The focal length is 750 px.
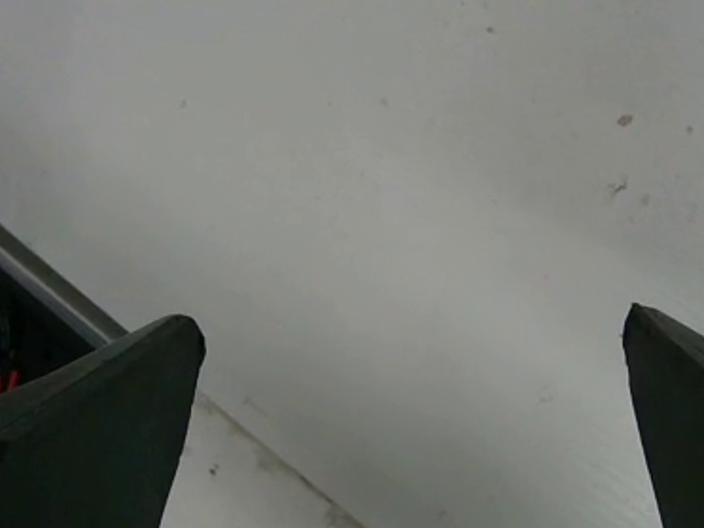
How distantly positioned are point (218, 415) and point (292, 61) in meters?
0.17

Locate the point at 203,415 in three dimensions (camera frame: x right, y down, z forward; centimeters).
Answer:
(-7.1, 7.3, 37.4)

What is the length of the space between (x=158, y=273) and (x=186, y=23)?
0.13m

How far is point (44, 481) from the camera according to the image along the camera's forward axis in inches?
3.82

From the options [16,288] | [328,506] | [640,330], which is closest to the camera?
[640,330]

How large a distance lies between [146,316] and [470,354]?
0.568 feet

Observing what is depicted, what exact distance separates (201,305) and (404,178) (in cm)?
12.2

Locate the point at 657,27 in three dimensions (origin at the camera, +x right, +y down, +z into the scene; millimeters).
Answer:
(119, -92, 277)

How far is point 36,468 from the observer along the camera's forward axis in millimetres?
96

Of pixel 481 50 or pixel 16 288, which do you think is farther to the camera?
pixel 16 288

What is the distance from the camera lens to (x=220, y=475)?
36.8 cm

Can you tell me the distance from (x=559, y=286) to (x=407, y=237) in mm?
70

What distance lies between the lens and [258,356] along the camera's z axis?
0.36 meters

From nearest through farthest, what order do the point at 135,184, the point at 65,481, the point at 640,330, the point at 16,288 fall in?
the point at 65,481 < the point at 640,330 < the point at 135,184 < the point at 16,288

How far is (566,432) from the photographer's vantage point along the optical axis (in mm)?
290

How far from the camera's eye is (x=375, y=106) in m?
0.33

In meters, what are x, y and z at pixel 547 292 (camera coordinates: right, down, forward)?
(0.079, 0.011, 0.295)

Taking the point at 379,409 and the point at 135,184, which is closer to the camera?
the point at 379,409

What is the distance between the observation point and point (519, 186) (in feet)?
0.99

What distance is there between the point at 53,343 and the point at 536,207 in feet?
0.88

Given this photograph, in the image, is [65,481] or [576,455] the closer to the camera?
[65,481]

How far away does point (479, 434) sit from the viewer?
307mm

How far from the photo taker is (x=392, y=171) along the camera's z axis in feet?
1.08
